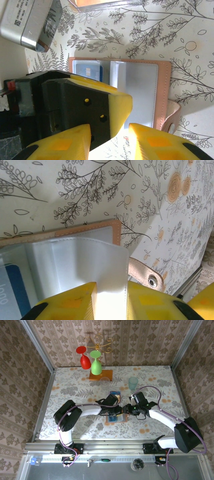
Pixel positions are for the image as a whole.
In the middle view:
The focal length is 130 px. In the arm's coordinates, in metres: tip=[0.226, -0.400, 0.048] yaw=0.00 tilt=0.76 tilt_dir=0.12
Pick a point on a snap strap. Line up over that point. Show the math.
Snap strap: pixel (147, 275)
Spot straight below the gripper: (110, 287)
Error right in the picture ≈ 0.043 m
Error up in the picture ≈ -0.009 m, after correcting for the viewing angle (in raw pixels, the point is above the landing spot)
Picture right, in the arm's axes = (cos(yaw), sin(yaw)) = (cos(0.00), sin(0.00)) = (1.000, 0.000)
Picture up, in the arm's axes = (-sin(yaw), cos(yaw)) = (0.000, 1.000)
Move = error right * picture right + error up * picture up = 0.043 * (1.000, 0.000) + (-0.009) * (0.000, 1.000) = (0.043, -0.009) m
Target = tip + move = (0.226, -0.400) + (0.043, -0.009) = (0.269, -0.409) m
Length of the move = sqrt(0.043^2 + (-0.009)^2) = 0.044 m
Lined up before moving (within 0.02 m)? 0.044 >= 0.02, so no
